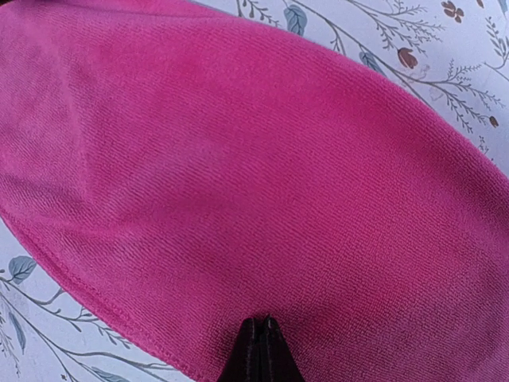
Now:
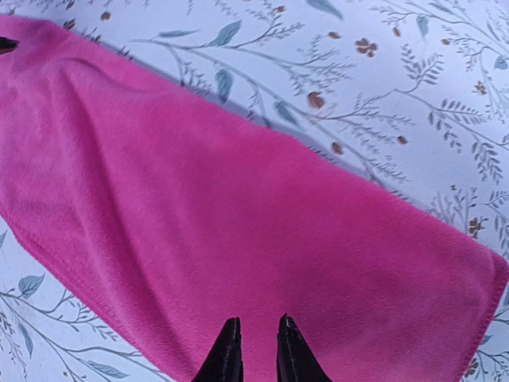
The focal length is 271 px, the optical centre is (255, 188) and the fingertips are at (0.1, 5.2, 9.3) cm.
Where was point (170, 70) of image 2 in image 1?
[227, 6]
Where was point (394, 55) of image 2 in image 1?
[481, 25]
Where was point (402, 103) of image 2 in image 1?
[492, 79]
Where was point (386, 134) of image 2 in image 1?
[479, 111]
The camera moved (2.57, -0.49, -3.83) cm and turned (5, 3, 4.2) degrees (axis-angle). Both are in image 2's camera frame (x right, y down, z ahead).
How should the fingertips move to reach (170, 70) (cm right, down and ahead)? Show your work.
Match in image 1: (227, 6)
Lens distortion: too large to triangulate
Depth ≈ 15.2 cm
Right of the camera ≈ -5.3 cm
Down from the camera ≈ -7.4 cm
Offset = (right, down, depth) - fingertips = (-5.3, -7.4, 15.2) - (0.1, 5.2, 9.3) = (-5.4, -12.6, 5.9) cm
Is that point where the fingertips would close? no
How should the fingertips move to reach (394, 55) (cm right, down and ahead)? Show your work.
Match in image 1: (481, 25)
Lens distortion: too large to triangulate
Depth ≈ 15.7 cm
Right of the camera ≈ 9.7 cm
Down from the camera ≈ -9.3 cm
Offset = (right, down, depth) - fingertips = (9.7, -9.3, 15.7) - (0.1, 5.2, 9.3) = (9.6, -14.5, 6.4) cm
Is that point where the fingertips would close? no
